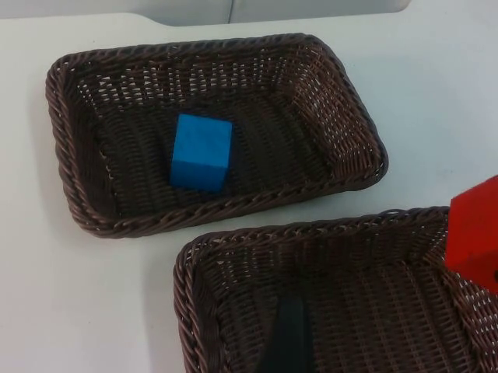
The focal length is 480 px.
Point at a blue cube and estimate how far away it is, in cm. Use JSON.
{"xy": [201, 151], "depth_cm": 41.9}
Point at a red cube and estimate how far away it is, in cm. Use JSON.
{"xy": [472, 225], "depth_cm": 27.8}
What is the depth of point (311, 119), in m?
0.528
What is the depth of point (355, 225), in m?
0.423
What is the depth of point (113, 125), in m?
0.477
